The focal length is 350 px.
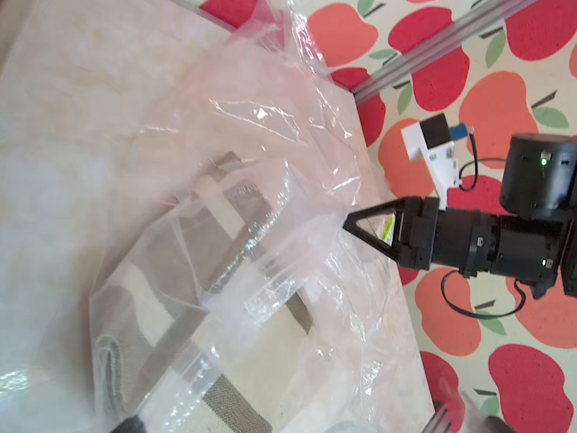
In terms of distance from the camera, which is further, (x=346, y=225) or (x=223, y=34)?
(x=223, y=34)

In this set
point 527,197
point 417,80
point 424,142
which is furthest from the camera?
point 417,80

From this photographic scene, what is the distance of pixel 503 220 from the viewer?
0.969ft

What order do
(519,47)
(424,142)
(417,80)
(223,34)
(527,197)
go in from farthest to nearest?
1. (417,80)
2. (519,47)
3. (223,34)
4. (424,142)
5. (527,197)

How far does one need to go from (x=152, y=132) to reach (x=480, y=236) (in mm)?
353

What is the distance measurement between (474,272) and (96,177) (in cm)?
36.4

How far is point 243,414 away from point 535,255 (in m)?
0.324

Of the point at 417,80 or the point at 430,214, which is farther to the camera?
the point at 417,80

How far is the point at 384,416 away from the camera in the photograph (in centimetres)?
57.7

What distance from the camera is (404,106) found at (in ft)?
2.718

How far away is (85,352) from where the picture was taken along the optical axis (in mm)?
296

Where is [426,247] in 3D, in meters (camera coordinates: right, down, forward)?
(0.126, 0.027, 0.305)

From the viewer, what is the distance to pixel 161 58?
0.446m

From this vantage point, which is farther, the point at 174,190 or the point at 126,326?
the point at 174,190

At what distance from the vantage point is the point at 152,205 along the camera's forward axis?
378 mm

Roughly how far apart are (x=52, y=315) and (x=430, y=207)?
1.078 feet

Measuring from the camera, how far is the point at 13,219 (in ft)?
0.952

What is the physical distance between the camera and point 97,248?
1.074 ft

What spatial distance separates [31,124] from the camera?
320mm

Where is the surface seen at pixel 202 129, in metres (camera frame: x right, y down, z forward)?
(-0.107, -0.103, 0.458)

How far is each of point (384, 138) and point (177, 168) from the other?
595 millimetres

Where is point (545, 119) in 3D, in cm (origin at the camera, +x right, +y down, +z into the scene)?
(49.4, -17.4, 64.1)

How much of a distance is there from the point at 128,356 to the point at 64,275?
91mm
